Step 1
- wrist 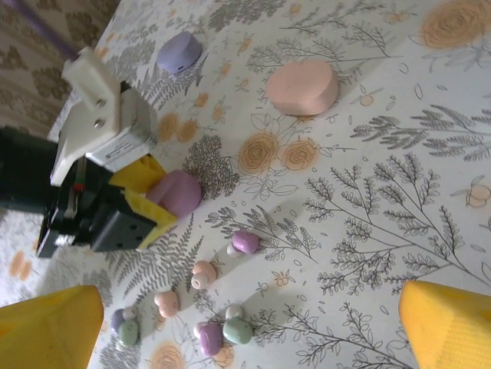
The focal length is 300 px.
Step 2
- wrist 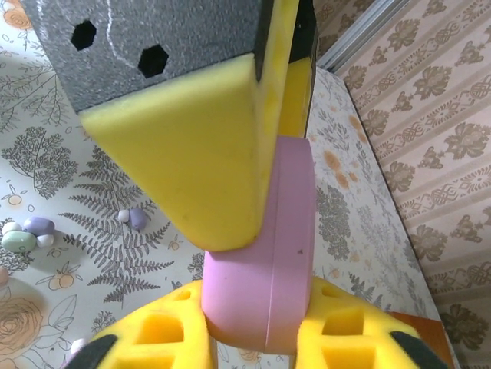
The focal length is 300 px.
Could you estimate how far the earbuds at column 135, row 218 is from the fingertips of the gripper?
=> 223 mm
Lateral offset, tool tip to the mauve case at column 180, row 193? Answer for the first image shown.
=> 60 mm to the left
